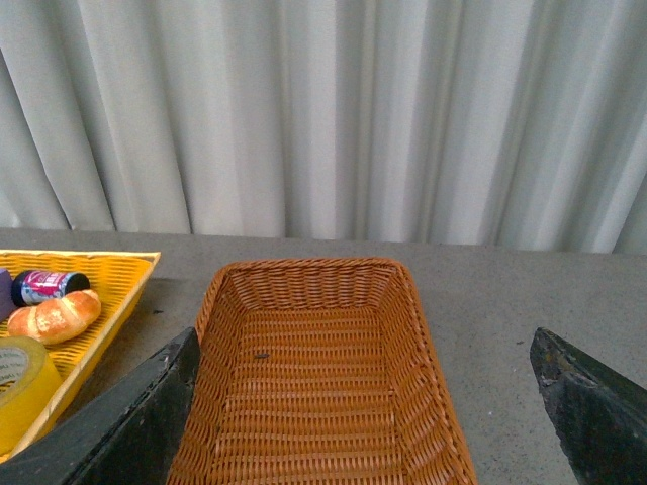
What's the range from the camera to the pale pleated curtain at 355,112?
Answer: 25.1 inches.
What's the range from the camera to the surface at 392,252?
Answer: 27.3 inches.
What's the range from the camera to the tabletop at 505,293?
Answer: 23.1 inches.
What's the range from the camera to the surface at 575,194?
Answer: 26.1 inches.
What's the range from the camera to the surface at 245,126?
Answer: 24.4 inches.
What's the range from the camera to the surface at 537,148?
Answer: 25.3 inches.
